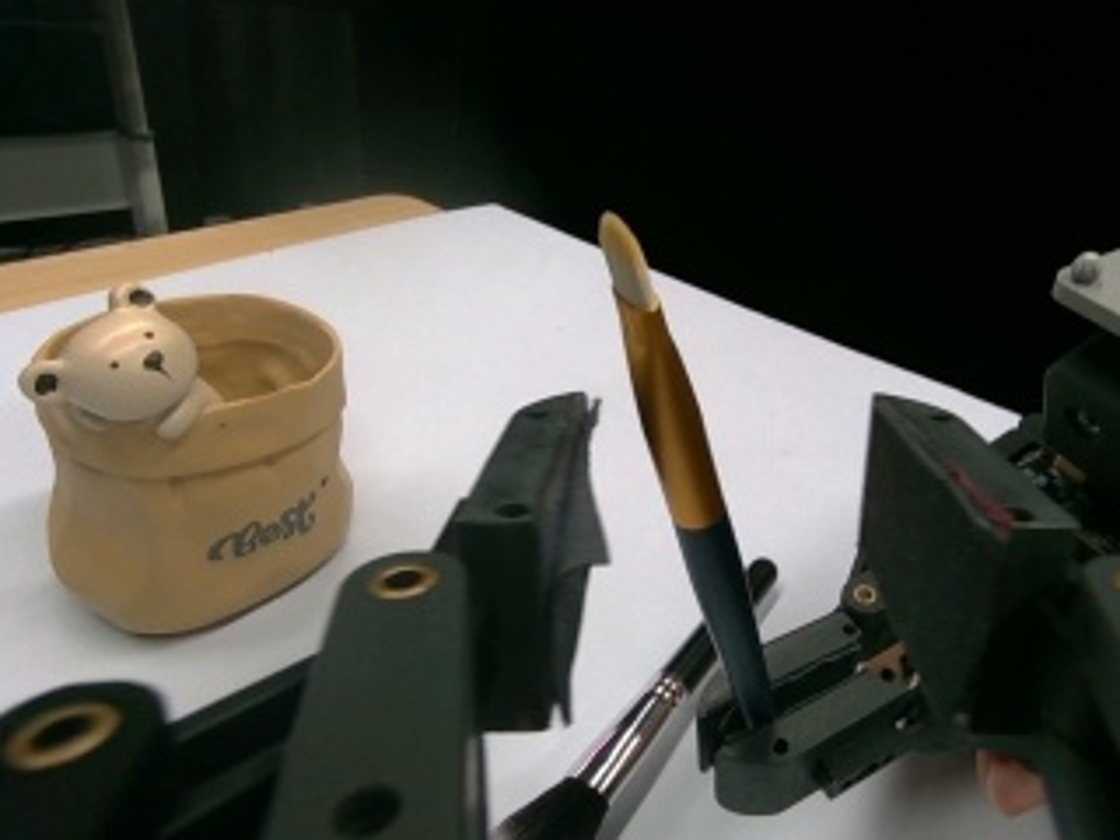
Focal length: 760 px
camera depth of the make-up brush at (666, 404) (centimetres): 8.9
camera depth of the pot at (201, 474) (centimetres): 20.0
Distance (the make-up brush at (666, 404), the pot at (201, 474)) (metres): 0.166
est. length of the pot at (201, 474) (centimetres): 10.2
